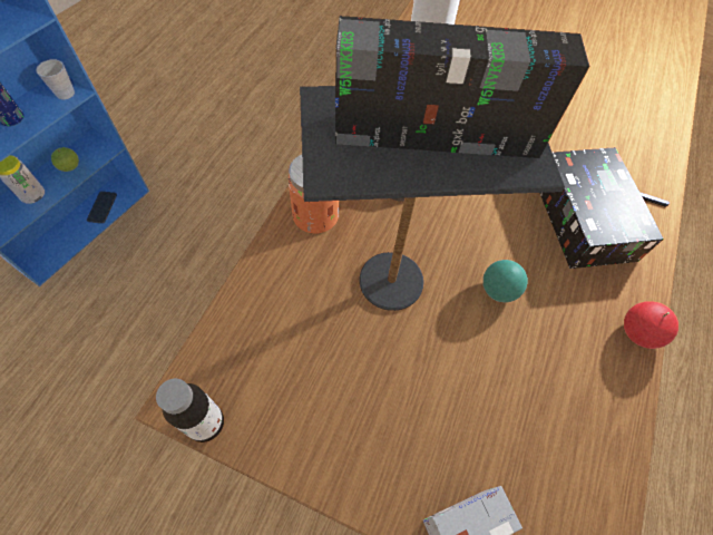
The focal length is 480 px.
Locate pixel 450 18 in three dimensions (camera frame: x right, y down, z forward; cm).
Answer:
(9.6, -25.3, 48.6)

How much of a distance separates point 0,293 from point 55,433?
0.556 m

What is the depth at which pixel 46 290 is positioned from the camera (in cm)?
165.4

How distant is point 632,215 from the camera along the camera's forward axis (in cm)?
65.5

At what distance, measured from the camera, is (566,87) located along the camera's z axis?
34.1cm

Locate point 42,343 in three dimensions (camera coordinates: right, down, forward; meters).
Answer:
(-1.023, 0.249, 1.562)

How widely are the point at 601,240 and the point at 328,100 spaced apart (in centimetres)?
42.0

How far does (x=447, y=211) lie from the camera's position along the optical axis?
2.368 feet

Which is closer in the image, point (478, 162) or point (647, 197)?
point (478, 162)

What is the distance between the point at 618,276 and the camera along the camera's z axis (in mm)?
679

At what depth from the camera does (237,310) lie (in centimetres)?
62.9

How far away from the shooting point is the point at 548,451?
0.559 m

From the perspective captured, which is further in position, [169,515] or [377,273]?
[169,515]

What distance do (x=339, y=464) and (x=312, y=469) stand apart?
31 mm

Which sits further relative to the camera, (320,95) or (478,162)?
(320,95)

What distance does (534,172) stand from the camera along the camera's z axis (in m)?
0.399

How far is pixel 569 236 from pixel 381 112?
419 millimetres
